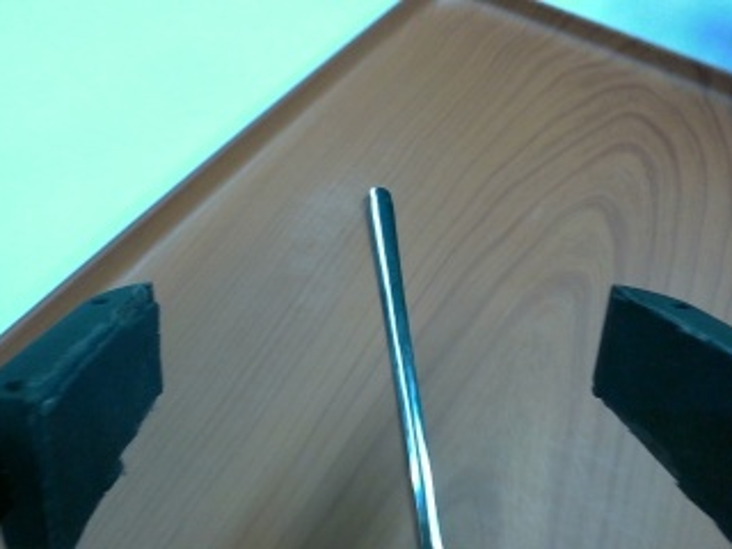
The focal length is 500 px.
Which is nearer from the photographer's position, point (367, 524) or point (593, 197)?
point (367, 524)

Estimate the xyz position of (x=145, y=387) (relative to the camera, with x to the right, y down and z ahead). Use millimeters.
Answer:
(-39, 20, 86)

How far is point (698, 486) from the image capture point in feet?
0.257

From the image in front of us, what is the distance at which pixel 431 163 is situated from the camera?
228mm

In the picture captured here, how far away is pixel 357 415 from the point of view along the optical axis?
0.521 ft

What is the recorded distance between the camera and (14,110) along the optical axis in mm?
221

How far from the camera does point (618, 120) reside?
264 mm

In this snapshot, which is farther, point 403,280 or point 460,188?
point 460,188

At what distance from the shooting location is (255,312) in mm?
174

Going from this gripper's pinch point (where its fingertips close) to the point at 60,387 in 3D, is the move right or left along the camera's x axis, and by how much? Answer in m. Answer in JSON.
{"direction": "left", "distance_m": 0.041}

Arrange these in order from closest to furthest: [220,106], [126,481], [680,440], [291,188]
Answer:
[680,440] < [126,481] < [291,188] < [220,106]

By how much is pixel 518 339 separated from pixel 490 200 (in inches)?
2.65

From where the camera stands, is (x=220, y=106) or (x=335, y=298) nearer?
(x=335, y=298)

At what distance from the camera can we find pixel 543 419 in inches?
6.54

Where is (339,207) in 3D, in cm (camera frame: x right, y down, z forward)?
(-1.1, -2.8, 20.7)

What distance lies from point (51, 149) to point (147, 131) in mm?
42

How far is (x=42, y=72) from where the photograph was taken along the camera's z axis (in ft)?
0.778

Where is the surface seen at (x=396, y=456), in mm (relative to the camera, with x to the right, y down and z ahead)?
(9, 56, 153)

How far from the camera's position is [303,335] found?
0.172 meters

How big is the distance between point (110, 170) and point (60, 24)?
4.75 inches

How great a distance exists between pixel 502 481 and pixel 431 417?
0.028 metres

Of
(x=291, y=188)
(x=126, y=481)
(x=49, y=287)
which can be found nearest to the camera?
(x=126, y=481)

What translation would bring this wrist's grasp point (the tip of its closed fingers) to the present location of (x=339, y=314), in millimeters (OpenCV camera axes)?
(-12, 7, 65)

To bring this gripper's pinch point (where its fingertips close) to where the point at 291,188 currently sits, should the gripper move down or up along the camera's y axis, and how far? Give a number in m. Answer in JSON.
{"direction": "up", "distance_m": 0.044}

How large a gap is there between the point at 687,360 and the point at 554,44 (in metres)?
0.270

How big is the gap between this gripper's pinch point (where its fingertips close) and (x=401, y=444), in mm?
62

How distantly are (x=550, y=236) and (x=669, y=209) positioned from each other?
0.063 m
